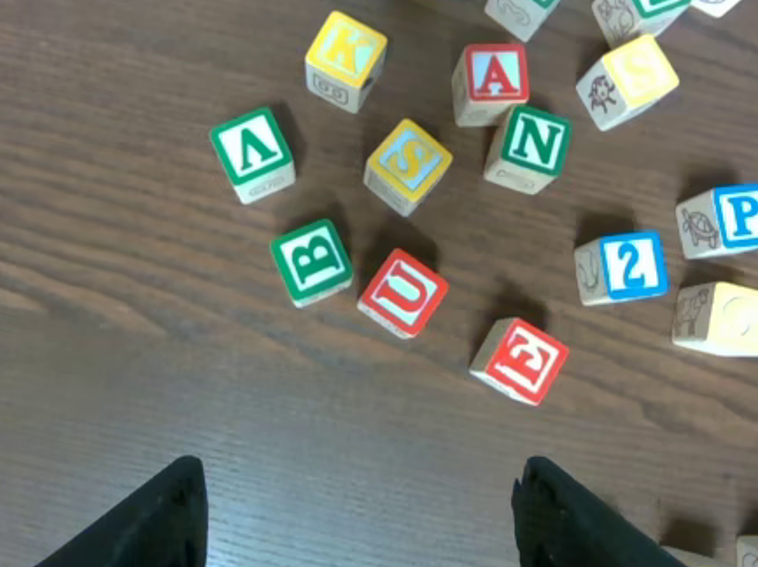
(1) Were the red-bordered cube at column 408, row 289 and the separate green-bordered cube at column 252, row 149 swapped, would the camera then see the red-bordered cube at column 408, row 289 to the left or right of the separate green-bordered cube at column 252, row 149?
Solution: Left.
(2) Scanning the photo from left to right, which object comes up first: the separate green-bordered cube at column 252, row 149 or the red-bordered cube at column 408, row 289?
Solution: The separate green-bordered cube.
